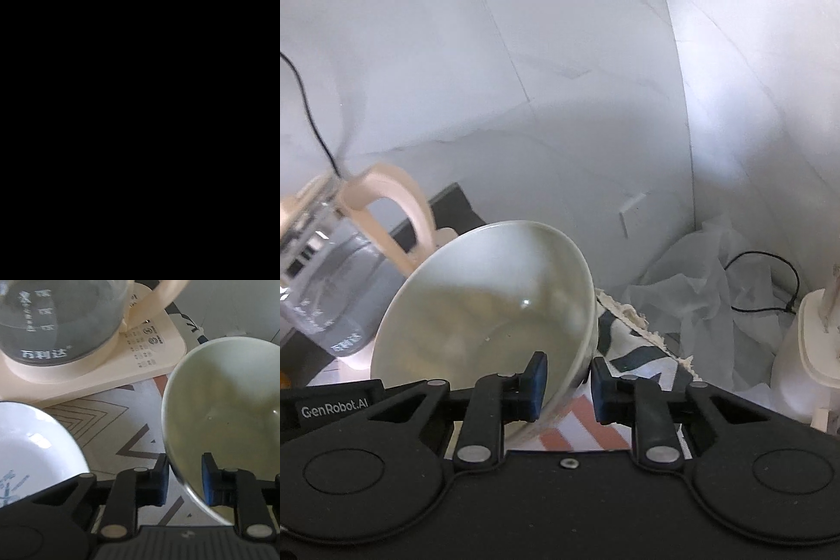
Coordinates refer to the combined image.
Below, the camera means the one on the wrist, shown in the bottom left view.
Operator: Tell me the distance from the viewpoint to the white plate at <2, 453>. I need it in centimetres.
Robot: Around 22.1 cm.
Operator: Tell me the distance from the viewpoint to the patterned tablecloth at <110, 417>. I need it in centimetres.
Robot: Around 25.9 cm.
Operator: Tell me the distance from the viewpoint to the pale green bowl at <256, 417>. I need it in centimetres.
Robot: Around 20.3 cm.
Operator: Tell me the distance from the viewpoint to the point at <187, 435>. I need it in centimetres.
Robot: Around 18.3 cm.
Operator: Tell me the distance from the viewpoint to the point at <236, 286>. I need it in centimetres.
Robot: Around 48.6 cm.
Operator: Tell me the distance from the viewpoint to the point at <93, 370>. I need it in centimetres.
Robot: Around 25.2 cm.
